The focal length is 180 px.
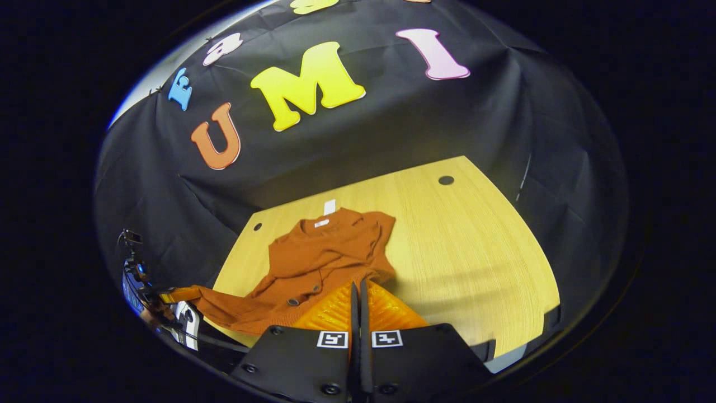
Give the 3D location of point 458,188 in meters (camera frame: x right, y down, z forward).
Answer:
(0.336, -0.066, 0.536)

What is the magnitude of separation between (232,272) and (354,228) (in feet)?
1.914

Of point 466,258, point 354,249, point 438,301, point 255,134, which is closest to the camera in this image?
point 438,301

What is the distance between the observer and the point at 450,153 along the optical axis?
0.575 meters

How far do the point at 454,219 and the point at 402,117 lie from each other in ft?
1.260

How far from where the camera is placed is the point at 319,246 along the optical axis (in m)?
0.519

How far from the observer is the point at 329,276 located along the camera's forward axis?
1.442 ft

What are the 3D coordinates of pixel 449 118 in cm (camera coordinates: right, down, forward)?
(30.6, -33.5, 48.2)

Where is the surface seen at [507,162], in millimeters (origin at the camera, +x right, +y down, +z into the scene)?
(642, -216, 556)

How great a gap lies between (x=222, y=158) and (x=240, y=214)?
35.7 cm

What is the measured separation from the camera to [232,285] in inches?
20.34

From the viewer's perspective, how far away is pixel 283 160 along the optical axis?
60.9cm

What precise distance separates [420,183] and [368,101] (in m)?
0.372

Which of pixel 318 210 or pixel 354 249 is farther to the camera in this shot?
pixel 318 210

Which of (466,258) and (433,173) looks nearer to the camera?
(466,258)

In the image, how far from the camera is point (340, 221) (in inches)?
23.53

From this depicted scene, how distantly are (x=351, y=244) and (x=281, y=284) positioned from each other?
0.252 meters

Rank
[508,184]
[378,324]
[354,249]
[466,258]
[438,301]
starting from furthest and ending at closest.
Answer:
[508,184], [354,249], [466,258], [438,301], [378,324]

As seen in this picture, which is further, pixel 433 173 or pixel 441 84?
pixel 433 173

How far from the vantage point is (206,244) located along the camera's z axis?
2.357 ft

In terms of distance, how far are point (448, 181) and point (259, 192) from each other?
2.496ft

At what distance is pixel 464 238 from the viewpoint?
0.392m

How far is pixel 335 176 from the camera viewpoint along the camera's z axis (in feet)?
2.145
